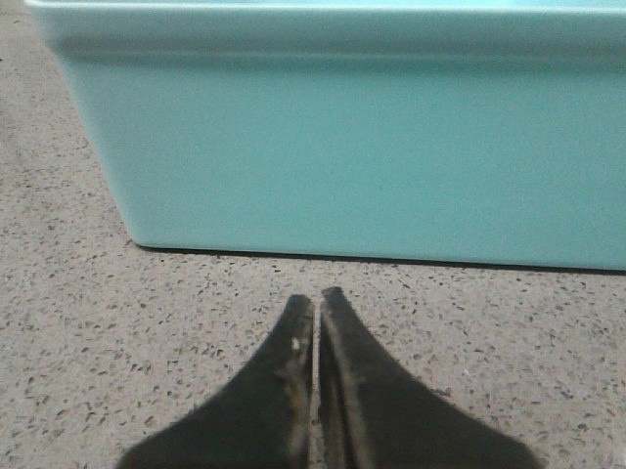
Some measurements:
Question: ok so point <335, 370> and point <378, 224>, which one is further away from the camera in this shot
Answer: Point <378, 224>

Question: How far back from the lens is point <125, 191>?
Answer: 0.188 m

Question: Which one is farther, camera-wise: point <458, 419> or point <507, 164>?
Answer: Point <507, 164>

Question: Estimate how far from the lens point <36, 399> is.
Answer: 0.151 m

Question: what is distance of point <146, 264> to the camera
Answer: 0.202 m

